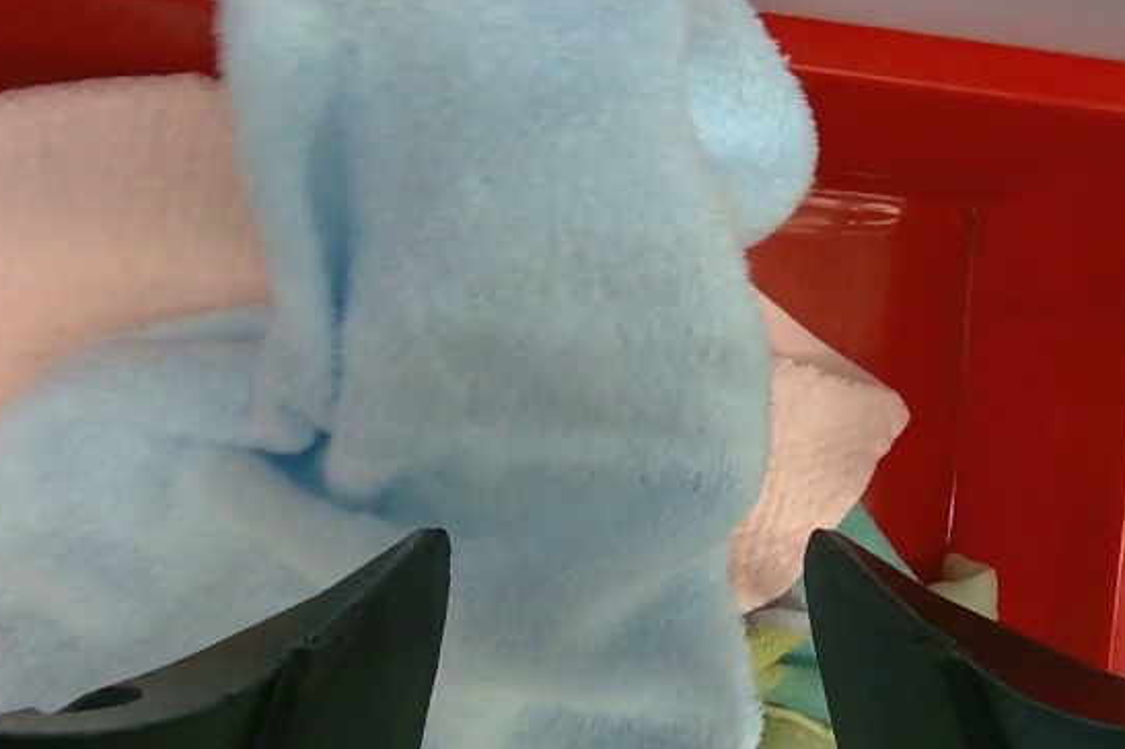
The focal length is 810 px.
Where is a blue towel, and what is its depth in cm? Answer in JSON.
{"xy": [519, 155], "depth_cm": 15.5}
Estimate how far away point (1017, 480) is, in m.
0.249
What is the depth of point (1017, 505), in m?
0.248
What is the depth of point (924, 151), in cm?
23.8
